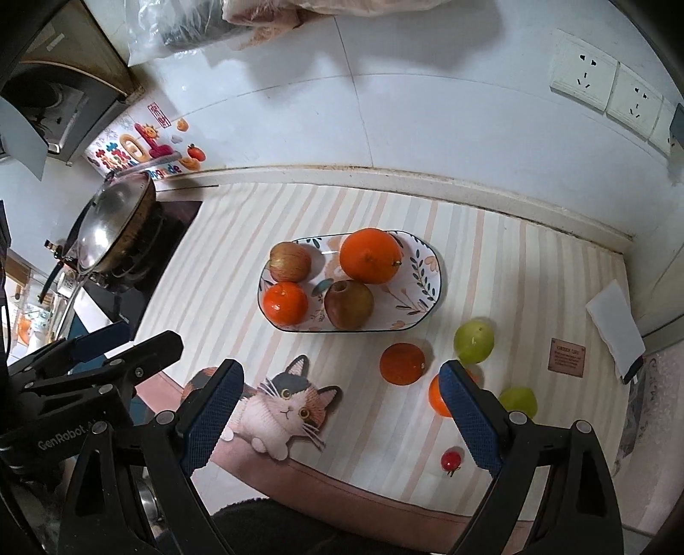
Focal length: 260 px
Q: Which way should the camera turn, right or left, for the tiny cherry tomato at pixel x=451, y=460 to leave the frame before whatever is at the centre of the current view does?
A: Left.
Q: To get the green fruit at pixel x=473, y=342 more centred, should the arm rotate the camera a bit right?
A: Yes.
Q: If the camera rolled a half turn around its lens axis, which side of the image would the green fruit at pixel x=473, y=342 be on, right or left?
A: Left.
